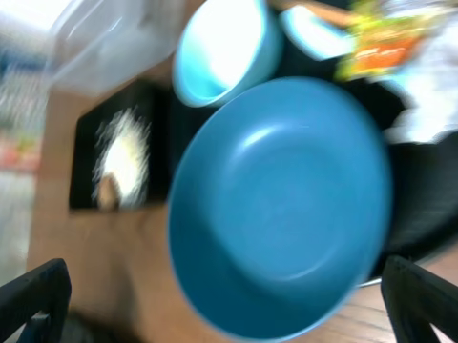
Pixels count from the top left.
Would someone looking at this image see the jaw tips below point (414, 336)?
no
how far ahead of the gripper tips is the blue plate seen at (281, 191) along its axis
0.174 m
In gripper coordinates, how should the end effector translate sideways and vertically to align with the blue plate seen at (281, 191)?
0.048 m to the right, then 0.063 m down
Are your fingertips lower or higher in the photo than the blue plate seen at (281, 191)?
lower
